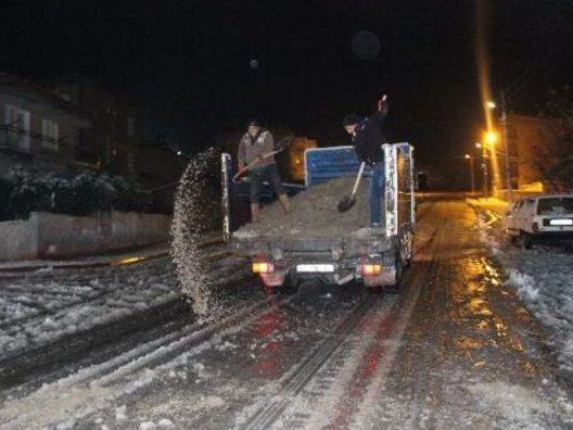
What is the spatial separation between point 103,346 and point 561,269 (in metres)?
9.19

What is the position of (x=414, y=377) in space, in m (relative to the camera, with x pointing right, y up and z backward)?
(1.14, -1.45, -5.27)

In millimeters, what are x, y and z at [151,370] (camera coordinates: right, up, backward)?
(-1288, -1485, -5539)

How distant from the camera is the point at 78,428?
165 inches

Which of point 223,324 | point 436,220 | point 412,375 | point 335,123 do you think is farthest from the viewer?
point 335,123

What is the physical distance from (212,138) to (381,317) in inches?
1944

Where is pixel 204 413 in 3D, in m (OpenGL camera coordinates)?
(-0.63, -1.52, -4.45)

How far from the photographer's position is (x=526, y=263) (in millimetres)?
13172

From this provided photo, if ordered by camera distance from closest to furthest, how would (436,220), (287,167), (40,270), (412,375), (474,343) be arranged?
(412,375) < (474,343) < (40,270) < (436,220) < (287,167)

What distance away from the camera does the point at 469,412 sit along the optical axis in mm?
4397

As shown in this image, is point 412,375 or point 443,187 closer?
point 412,375

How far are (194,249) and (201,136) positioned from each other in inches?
1504

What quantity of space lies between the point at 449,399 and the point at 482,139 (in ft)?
200

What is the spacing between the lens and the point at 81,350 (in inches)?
261

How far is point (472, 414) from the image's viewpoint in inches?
171

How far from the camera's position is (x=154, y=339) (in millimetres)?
6950

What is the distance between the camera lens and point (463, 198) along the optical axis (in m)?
50.3

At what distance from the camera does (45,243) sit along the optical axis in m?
18.7

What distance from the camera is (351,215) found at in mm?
9311

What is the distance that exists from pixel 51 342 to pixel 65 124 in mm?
28603

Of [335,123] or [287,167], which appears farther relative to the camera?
[335,123]

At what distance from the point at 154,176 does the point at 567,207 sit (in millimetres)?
32529

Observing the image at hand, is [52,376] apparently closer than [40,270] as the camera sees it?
Yes
